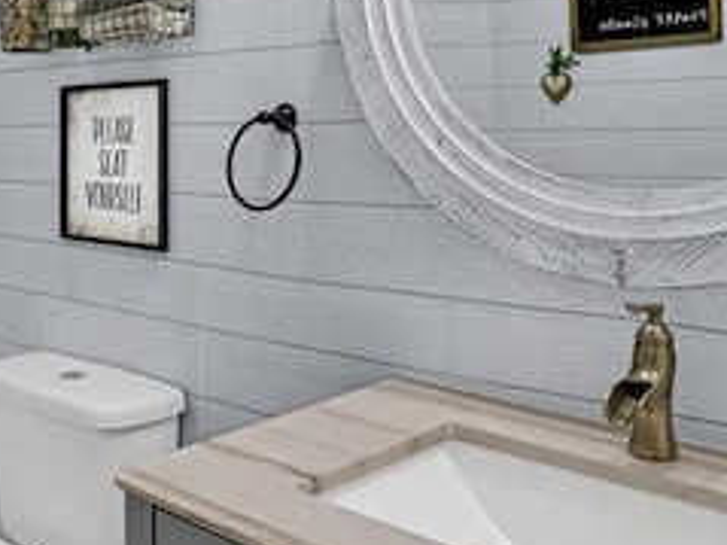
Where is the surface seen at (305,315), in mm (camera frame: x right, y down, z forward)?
(-111, 73, 1688)

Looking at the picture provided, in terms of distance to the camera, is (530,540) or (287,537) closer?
(287,537)

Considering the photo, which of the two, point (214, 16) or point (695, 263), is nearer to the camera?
point (695, 263)

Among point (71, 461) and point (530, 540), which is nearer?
point (530, 540)

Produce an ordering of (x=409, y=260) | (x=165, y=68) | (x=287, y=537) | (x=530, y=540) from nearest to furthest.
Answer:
(x=287, y=537)
(x=530, y=540)
(x=409, y=260)
(x=165, y=68)

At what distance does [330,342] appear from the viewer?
65.4 inches

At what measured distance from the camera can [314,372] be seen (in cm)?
169

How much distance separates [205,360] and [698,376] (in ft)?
2.90

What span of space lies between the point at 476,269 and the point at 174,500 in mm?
622

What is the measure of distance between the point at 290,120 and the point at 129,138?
17.6 inches

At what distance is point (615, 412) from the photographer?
120 centimetres

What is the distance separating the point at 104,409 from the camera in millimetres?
1731

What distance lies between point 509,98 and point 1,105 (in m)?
1.35

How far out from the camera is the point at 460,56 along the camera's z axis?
1.44 metres

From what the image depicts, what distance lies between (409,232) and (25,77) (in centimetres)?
112

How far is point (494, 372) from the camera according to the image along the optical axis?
1.49 m

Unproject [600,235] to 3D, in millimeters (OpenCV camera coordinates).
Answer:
(303, -56, 1352)

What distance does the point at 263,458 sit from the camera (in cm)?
119

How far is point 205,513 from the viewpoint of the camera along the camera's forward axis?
1036mm

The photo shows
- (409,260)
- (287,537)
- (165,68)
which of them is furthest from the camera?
(165,68)

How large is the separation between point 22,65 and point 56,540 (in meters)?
1.09

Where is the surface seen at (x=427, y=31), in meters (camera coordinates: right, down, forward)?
(0.09, -0.38, 1.47)

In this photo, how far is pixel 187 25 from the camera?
1.75 meters
